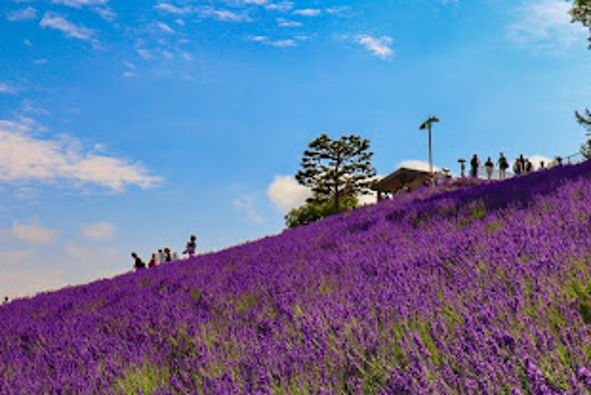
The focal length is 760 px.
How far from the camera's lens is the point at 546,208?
327 inches

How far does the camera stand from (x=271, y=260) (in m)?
10.1

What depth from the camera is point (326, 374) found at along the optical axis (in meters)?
4.15

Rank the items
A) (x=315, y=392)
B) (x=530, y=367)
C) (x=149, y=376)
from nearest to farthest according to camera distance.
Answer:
(x=530, y=367) < (x=315, y=392) < (x=149, y=376)

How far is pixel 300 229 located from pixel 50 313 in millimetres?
6703

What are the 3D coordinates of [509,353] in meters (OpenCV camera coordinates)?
(0.98, 0.72, 3.46)

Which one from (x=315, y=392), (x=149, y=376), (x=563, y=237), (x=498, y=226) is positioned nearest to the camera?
(x=315, y=392)

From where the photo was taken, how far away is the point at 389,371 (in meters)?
3.75

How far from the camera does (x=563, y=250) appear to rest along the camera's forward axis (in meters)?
5.38

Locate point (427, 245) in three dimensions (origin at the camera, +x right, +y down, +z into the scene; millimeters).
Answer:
(1344, 508, 7777)

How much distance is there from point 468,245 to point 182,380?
3.15 m

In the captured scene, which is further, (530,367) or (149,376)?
(149,376)

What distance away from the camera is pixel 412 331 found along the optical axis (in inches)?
165

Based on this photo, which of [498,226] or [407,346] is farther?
[498,226]

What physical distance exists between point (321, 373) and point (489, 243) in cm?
289

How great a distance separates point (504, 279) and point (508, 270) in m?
0.22

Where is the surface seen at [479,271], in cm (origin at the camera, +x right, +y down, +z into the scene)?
(132, 55, 549)

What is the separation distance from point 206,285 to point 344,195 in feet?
152

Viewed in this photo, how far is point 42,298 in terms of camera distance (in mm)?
12542

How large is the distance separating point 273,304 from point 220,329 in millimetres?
648

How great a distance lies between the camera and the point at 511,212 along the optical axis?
8.65 metres

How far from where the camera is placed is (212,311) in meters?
7.03
